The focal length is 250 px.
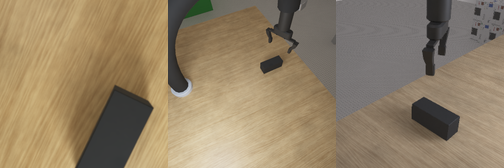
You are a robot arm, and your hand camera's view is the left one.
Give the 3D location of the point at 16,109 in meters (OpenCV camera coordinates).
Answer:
(-0.069, 0.027, 0.282)

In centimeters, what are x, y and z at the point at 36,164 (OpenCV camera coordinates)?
(-4.9, 8.6, 28.5)

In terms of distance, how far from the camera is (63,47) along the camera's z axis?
10.62 inches

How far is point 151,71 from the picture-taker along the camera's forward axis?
260 mm

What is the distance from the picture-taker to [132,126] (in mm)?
224

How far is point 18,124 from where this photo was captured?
28.4cm

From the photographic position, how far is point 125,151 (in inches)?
8.95

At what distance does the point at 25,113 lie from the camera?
281 millimetres

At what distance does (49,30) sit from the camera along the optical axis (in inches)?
10.63

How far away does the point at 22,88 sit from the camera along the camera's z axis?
279mm

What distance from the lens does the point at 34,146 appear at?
28.4 cm
